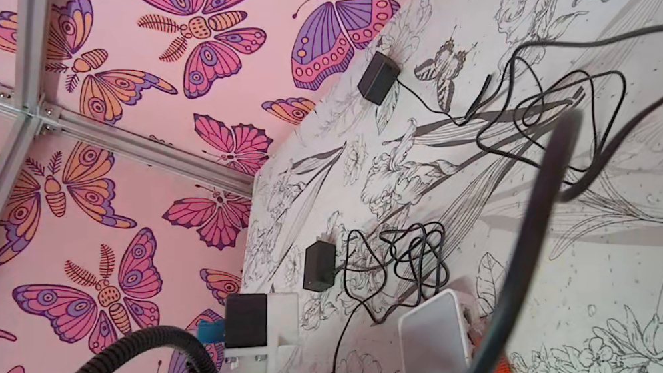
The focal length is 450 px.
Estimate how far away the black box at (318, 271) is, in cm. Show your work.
True span ≈ 5.6 cm
Edges: (318, 291), (320, 241)
Apparent span = √((320 − 318)² + (291 − 241)²) = 50 px
Depth = focal length × true span ÷ apparent span = 450 × 5.6 ÷ 50 = 50.4 cm
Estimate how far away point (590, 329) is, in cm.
26.8
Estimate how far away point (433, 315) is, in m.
0.35
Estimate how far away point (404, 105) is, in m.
0.51
